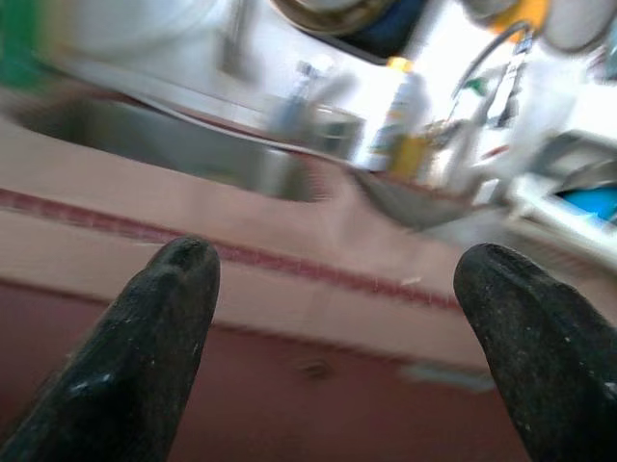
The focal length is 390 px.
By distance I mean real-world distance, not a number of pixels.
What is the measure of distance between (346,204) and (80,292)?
33.4 centimetres

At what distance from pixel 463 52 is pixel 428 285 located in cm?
65.7

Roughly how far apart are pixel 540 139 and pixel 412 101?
33.8cm

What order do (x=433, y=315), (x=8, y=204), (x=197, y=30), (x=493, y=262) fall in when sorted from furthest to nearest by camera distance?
(x=197, y=30), (x=433, y=315), (x=8, y=204), (x=493, y=262)

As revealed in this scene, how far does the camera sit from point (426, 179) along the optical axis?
0.881m

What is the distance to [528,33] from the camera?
0.669 m

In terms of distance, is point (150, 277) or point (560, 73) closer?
point (150, 277)

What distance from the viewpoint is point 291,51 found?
79.4 cm

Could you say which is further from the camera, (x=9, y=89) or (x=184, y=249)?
(x=9, y=89)

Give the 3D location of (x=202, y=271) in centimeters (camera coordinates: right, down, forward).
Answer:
(-2.5, 1.0, 9.0)

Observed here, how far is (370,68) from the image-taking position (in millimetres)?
826

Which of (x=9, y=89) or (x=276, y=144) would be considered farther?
(x=276, y=144)

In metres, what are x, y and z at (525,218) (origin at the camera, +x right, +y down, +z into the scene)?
(0.475, -0.026, 0.860)

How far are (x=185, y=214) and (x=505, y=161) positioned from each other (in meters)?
0.784

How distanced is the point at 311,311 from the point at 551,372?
309 millimetres

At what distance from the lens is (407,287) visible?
0.374 meters

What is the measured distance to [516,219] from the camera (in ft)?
2.626

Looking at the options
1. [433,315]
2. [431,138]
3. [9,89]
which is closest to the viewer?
[433,315]

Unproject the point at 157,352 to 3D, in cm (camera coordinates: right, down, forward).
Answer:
(-2.6, 2.0, 6.4)

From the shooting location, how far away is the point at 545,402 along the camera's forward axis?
0.224 feet

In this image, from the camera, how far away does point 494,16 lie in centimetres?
79.2

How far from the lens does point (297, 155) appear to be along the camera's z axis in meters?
0.766

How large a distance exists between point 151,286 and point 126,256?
0.283 metres
